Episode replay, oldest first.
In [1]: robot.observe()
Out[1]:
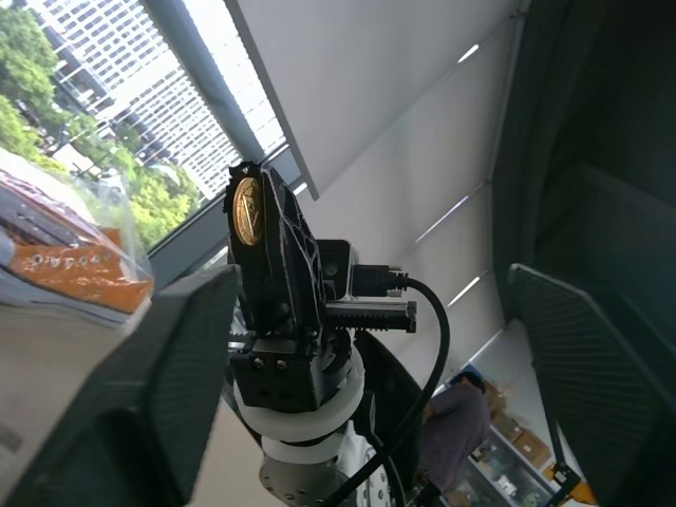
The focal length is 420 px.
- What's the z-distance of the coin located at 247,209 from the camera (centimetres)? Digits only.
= 15.5
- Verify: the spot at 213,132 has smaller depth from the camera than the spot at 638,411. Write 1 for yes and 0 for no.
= 0
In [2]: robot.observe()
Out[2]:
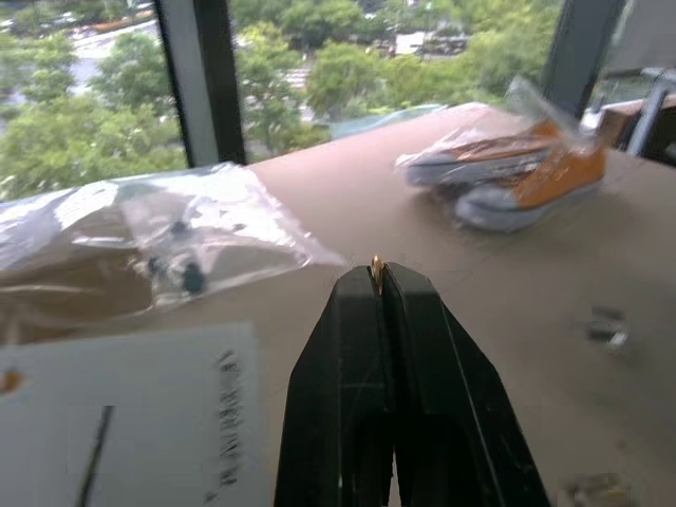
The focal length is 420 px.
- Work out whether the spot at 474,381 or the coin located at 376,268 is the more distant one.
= coin located at 376,268
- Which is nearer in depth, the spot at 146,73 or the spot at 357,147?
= spot at 357,147
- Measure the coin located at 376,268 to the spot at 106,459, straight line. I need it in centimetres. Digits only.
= 12.6
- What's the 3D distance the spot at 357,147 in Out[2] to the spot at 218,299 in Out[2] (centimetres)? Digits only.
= 43.6
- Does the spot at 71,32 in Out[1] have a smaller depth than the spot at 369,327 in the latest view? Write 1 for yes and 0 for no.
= 0
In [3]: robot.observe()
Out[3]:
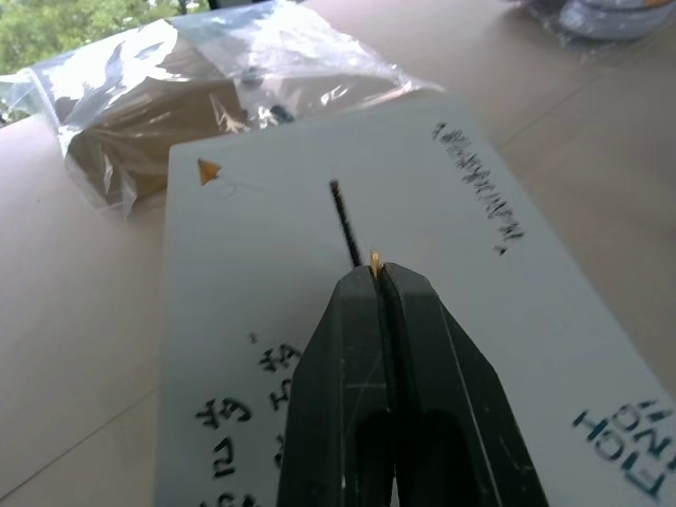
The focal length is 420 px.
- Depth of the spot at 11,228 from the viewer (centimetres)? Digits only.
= 33.1
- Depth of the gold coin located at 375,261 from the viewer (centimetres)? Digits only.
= 11.4
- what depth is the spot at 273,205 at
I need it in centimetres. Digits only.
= 13.5
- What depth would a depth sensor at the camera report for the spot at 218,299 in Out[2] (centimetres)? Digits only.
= 42.7
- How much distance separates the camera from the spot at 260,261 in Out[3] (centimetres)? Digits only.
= 12.3
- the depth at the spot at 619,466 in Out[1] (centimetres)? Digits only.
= 6.8
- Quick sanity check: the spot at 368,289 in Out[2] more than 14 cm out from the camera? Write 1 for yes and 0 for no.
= 0
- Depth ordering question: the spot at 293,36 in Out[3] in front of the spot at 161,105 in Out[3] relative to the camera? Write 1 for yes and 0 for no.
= 0
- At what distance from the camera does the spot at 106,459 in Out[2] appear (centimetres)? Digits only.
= 14.8
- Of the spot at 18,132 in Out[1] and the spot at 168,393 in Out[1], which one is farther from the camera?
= spot at 18,132 in Out[1]
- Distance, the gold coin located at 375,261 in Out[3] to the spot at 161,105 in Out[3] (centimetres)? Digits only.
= 28.1
